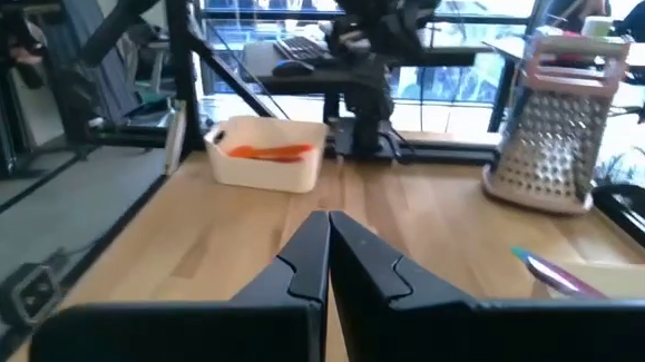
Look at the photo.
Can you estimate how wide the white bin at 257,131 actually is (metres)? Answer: About 0.194 m, judging by the image.
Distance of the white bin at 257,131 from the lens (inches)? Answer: 27.7 in or so.
